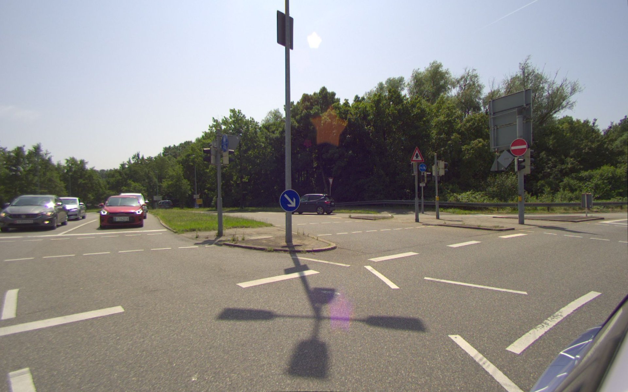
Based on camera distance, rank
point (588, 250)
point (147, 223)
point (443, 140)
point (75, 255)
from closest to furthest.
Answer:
1. point (75, 255)
2. point (588, 250)
3. point (147, 223)
4. point (443, 140)

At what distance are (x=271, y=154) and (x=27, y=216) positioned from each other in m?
27.3

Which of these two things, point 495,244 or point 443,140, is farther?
point 443,140

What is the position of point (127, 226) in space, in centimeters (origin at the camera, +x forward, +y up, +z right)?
(1485, -152, -834)

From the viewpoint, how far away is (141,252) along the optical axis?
773 cm

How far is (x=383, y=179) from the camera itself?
31.9 meters

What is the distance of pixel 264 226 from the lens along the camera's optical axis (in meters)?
13.7

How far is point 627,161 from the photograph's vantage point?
39.0 metres

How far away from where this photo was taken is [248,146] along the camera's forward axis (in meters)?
34.3

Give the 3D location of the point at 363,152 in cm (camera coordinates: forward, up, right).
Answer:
(3254, 389, 538)

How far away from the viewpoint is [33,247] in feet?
28.4

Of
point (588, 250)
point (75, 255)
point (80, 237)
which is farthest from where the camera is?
point (80, 237)

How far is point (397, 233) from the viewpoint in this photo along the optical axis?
1107 centimetres

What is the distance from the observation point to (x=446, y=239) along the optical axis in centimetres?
952

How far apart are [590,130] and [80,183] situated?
3825 inches

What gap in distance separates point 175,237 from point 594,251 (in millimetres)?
11840

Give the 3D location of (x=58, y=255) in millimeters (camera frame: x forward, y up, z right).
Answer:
(7388, -1387, -5721)

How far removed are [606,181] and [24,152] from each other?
8645 centimetres

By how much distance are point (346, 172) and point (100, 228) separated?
25297 millimetres

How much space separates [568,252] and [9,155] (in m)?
76.2

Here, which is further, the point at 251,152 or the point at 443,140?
the point at 251,152

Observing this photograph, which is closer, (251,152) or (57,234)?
(57,234)

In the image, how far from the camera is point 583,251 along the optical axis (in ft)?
26.5
